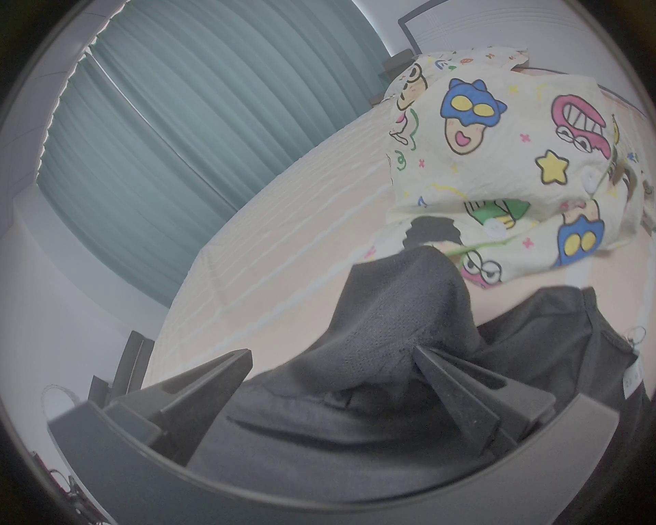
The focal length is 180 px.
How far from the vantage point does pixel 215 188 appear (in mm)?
1159

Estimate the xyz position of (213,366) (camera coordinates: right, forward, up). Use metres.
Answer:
(-0.049, 0.062, -0.045)

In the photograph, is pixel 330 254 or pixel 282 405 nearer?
pixel 282 405

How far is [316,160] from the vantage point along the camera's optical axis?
0.601 m

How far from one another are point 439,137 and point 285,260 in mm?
240

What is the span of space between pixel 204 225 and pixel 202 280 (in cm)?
106.1

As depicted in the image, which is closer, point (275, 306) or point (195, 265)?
point (275, 306)

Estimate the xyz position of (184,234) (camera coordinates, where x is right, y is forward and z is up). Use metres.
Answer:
(-1.275, 1.302, 0.248)

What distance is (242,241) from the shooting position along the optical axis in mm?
487

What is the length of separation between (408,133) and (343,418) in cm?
21.4

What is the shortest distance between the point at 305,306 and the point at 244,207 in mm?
914

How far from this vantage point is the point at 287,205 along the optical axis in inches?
17.13

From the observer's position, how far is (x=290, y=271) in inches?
9.46

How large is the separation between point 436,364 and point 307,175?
577 millimetres

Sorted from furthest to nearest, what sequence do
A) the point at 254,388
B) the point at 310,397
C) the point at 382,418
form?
the point at 254,388
the point at 310,397
the point at 382,418

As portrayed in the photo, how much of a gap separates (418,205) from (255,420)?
0.237 metres

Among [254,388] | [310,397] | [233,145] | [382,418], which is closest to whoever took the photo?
[382,418]

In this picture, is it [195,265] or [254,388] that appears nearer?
[254,388]

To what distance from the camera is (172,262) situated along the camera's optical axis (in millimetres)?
1419

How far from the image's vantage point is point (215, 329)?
0.273 metres

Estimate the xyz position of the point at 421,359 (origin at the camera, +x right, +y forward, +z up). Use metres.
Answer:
(0.049, 0.079, -0.051)

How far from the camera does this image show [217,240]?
2.661 ft

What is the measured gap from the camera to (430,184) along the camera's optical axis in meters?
0.116
